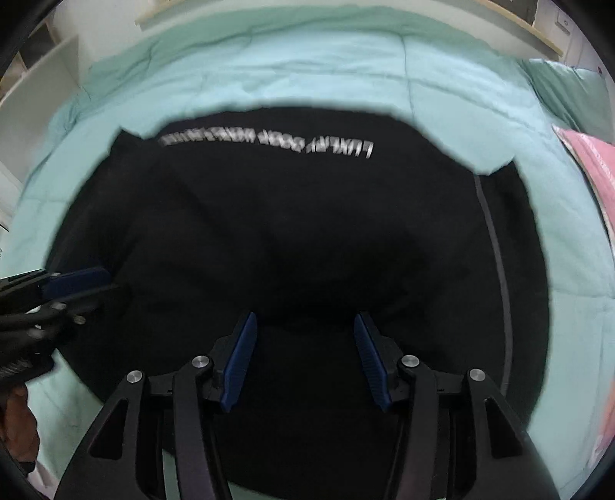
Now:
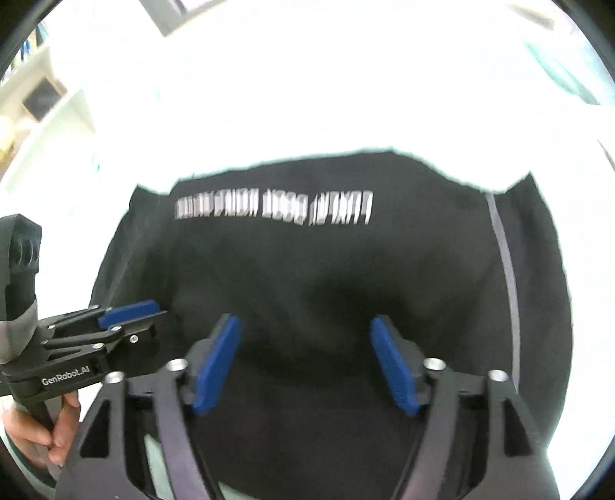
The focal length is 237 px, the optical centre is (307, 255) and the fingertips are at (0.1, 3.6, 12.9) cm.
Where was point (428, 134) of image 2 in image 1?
[424, 109]
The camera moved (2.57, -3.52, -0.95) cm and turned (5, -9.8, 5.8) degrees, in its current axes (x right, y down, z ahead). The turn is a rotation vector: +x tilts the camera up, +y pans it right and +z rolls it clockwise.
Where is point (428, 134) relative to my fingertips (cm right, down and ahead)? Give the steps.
Match in image 1: (424, 109)
Lens distortion: too large to triangulate
Depth: about 22.5 cm
Right of the camera: about 14.2 cm
Down from the camera: about -14.2 cm
From the fingertips = (right, down, depth) - fingertips = (14.2, -14.2, 22.5) - (0.1, 3.6, 12.9) = (14.1, -17.8, 9.6) cm
If I closed now, would that point be between the fingertips? no
